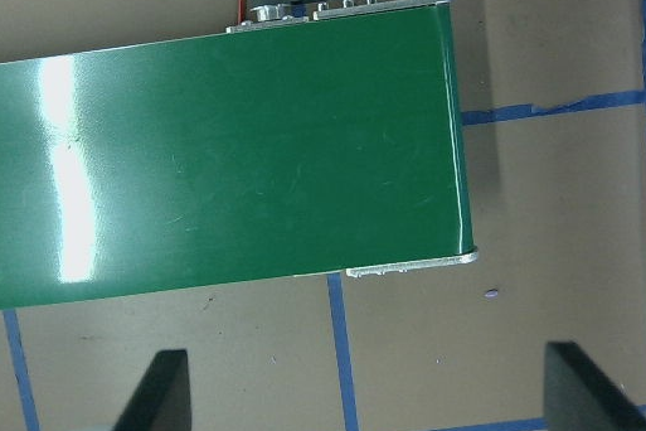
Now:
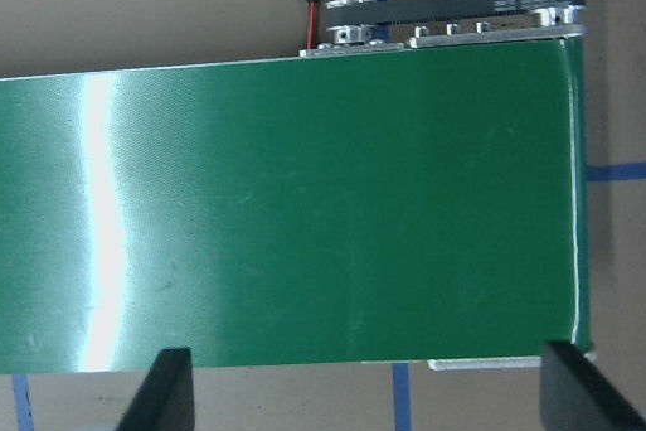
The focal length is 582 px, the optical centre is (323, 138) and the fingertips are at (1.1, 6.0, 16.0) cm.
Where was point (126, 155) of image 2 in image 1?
[85, 121]
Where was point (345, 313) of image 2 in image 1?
[273, 237]
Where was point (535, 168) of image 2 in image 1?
[420, 109]
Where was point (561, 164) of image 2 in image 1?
[439, 105]
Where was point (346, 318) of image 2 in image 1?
[274, 241]
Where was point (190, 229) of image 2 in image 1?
[144, 178]
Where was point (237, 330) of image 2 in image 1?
[186, 257]
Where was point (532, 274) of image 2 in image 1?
[423, 194]
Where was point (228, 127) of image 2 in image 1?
[169, 93]
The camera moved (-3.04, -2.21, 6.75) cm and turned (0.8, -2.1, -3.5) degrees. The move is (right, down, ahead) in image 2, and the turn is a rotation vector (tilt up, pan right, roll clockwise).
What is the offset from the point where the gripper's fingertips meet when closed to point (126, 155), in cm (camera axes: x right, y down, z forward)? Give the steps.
In image 1: (85, 121)
Lens distortion: small
Without the rotation = (85, 121) rotated by (-0.8, 2.1, 3.5) degrees = (111, 116)
Parallax in y = 116 - 155 = -39 px
Pixels from centre = 116 - 138 = -22 px
Depth = (focal length * move down - pixels from centre * move ahead) / parallax = (582 * (-2.21) - (-22) * 6.75) / (-39) = (-1286.22 - (-148.5)) / (-39) = -1137.72 / (-39) = 29.2 cm
Right of the camera = (x - centre x) * depth / focal length = (126 - 323) * 29.2 / 582 = -9.9 cm
Down from the camera = (y - centre y) * depth / focal length = (155 - 138) * 29.2 / 582 = 0.9 cm
From the fingertips = (right, down, depth) - fingertips = (-9.9, 0.9, 29.2) - (1.1, 6.0, 16.0) = (-11.0, -5.1, 13.2) cm
Would the fingertips close on that exact spot? no
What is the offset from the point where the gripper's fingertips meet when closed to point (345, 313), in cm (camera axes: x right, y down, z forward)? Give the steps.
In image 1: (273, 237)
Lens distortion: small
Without the rotation = (273, 237) rotated by (-0.8, 2.1, 3.5) degrees = (288, 243)
Parallax in y = 243 - 313 = -70 px
Pixels from centre = 243 - 138 = 105 px
Depth = (focal length * move down - pixels from centre * move ahead) / parallax = (582 * (-2.21) - 105 * 6.75) / (-70) = (-1286.22 - 708.75) / (-70) = -1994.97 / (-70) = 28.5 cm
Right of the camera = (x - centre x) * depth / focal length = (345 - 323) * 28.5 / 582 = 1.1 cm
Down from the camera = (y - centre y) * depth / focal length = (313 - 138) * 28.5 / 582 = 8.6 cm
From the fingertips = (right, down, depth) - fingertips = (1.1, 8.6, 28.5) - (1.1, 6.0, 16.0) = (0.0, 2.6, 12.5) cm
Would the fingertips close on that exact spot? no
